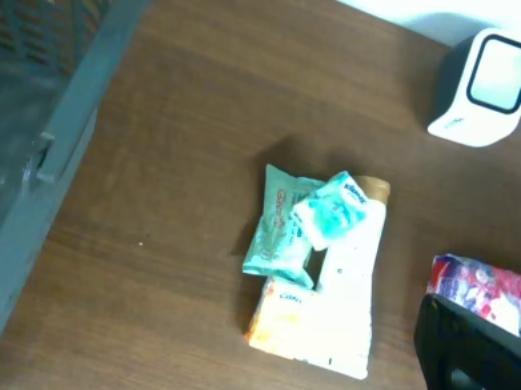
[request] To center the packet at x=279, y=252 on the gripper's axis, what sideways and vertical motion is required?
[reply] Right by 8cm, then down by 21cm
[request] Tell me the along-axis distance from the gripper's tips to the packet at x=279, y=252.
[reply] About 30cm
